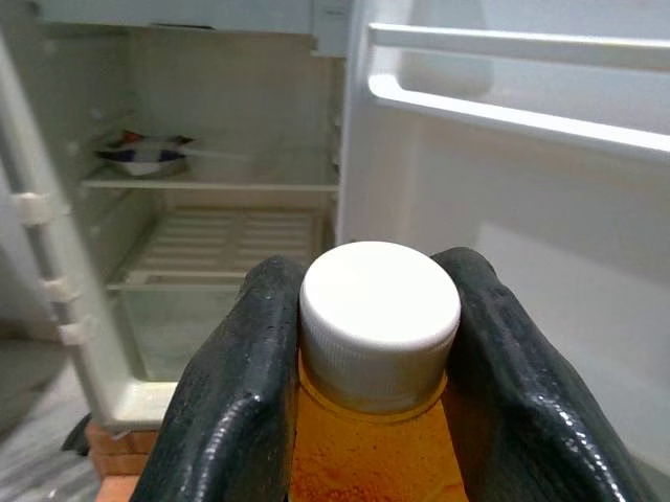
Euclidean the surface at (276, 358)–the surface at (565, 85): 28cm
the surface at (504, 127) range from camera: 29cm
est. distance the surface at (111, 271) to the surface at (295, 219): 36cm
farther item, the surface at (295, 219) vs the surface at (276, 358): The surface at (295, 219)
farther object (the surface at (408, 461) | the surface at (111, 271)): The surface at (111, 271)
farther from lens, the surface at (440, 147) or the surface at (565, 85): The surface at (440, 147)
